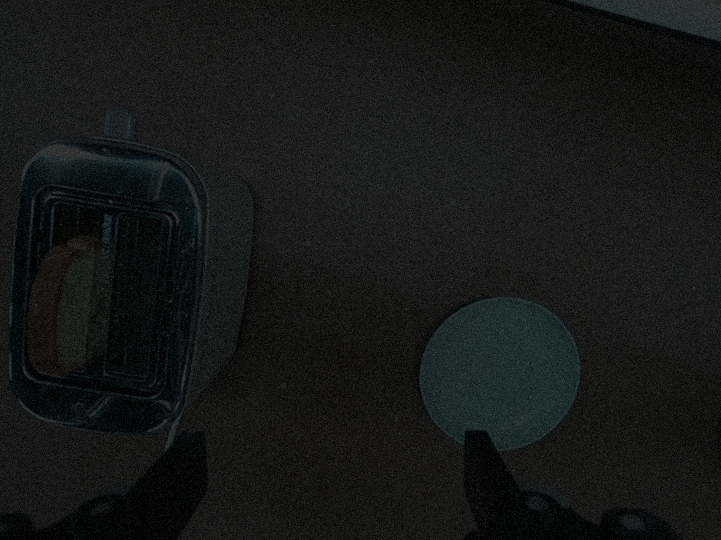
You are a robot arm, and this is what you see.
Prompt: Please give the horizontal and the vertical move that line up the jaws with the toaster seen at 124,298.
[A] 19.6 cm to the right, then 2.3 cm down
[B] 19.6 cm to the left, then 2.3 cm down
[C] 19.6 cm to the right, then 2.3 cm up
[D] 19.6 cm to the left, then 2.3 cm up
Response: D

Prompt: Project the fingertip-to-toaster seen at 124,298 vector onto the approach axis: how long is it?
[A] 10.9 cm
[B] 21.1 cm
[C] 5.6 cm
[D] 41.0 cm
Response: B

